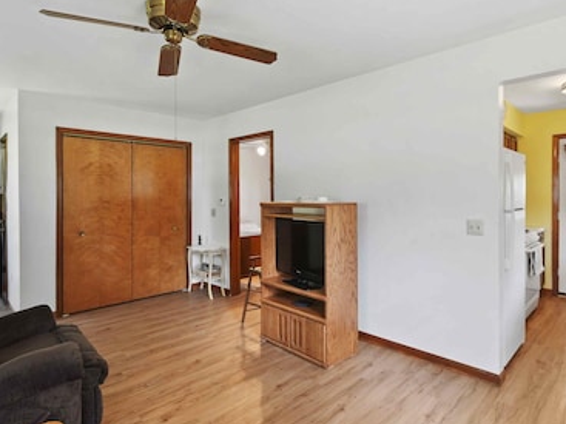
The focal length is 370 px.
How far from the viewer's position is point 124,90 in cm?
372

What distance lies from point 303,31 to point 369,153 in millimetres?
1251

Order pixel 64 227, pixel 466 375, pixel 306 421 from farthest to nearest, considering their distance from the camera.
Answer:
pixel 64 227
pixel 466 375
pixel 306 421

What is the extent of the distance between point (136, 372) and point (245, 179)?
3975 mm

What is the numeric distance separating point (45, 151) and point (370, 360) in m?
3.80

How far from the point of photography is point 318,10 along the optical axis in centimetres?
210

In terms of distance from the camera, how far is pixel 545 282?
4.67 m

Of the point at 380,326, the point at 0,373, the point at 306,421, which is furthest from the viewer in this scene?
the point at 380,326

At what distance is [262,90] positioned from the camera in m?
3.72

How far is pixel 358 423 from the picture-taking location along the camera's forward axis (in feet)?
7.23

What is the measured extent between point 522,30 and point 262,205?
2.42 metres

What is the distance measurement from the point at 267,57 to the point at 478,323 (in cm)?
232

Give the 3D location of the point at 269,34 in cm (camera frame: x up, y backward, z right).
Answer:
(120, -243, -9)

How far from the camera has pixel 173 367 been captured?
2898 millimetres

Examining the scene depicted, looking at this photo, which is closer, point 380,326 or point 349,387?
point 349,387

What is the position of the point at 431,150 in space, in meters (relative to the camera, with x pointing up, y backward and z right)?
(0.49, -2.82, 1.16)

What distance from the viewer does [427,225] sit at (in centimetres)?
287

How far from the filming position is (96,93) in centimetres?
382

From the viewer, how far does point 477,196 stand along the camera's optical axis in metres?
2.59

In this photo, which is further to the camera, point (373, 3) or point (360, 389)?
point (360, 389)

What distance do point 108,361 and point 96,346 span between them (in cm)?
37

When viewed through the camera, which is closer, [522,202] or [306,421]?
[306,421]

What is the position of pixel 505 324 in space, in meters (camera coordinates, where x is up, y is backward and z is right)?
(-0.80, -2.64, 1.61)
